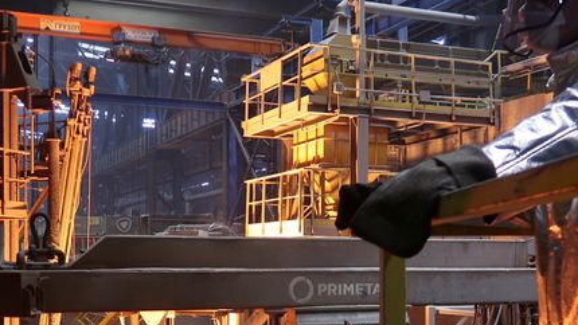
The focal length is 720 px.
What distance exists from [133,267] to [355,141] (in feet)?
33.2

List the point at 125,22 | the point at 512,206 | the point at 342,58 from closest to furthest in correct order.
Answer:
the point at 512,206 → the point at 342,58 → the point at 125,22

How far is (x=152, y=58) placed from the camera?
68.4 ft

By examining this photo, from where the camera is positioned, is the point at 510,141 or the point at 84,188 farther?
the point at 84,188

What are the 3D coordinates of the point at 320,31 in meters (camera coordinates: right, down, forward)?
(0.89, -3.76, 21.02)

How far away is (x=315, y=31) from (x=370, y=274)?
564 inches

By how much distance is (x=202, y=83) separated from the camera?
33553 millimetres

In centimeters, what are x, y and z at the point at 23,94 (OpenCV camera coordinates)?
(-551, -141, 1473)

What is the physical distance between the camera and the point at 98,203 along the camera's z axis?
159 ft

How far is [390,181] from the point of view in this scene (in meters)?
2.12

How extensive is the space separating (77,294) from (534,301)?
5137 millimetres

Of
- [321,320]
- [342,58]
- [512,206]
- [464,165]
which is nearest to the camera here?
[512,206]

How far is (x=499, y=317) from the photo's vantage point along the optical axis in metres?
8.79

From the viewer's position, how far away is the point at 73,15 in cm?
1972

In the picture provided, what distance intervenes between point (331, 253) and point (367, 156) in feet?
28.8

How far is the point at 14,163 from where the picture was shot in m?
14.9

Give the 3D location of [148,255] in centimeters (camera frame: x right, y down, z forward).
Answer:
(-126, 84, 636)

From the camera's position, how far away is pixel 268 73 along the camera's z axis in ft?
55.8

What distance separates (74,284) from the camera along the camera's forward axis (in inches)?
231

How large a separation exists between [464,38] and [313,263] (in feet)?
60.4

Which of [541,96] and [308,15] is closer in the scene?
[541,96]

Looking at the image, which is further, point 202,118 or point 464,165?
point 202,118

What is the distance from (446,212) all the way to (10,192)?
46.8 feet
